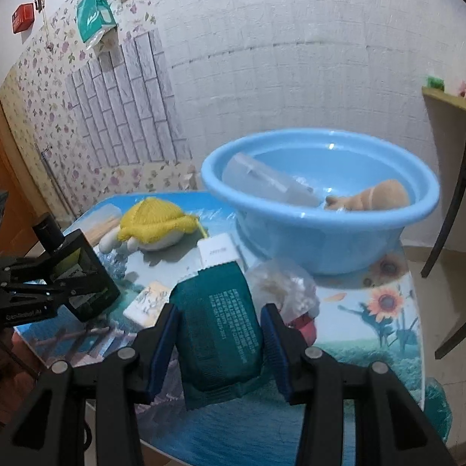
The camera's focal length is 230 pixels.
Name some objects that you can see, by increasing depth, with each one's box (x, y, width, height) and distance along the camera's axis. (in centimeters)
- light blue plastic basin: [201, 129, 239, 146], 16.1 cm
- clear plastic bag: [245, 259, 74, 66], 16.4 cm
- clear plastic container: [222, 153, 99, 54], 17.8 cm
- white charger adapter: [197, 233, 48, 38], 23.2 cm
- yellow turtle plush toy: [99, 197, 104, 57], 24.6 cm
- clear plastic bag: [97, 248, 31, 33], 29.3 cm

